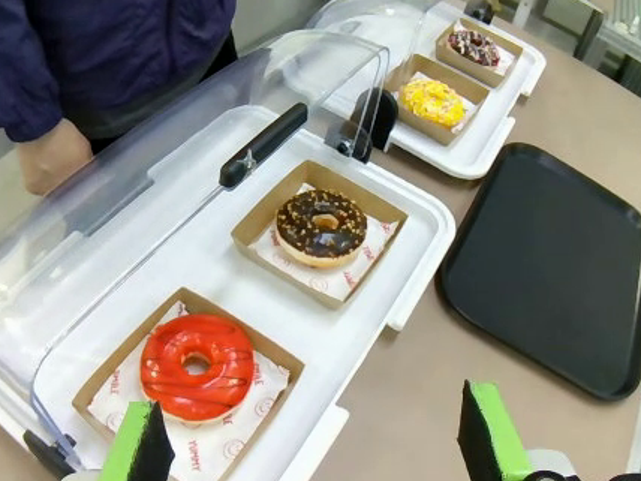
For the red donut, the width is 4in.
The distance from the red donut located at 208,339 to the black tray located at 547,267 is 16in.
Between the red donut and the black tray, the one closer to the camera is the red donut.
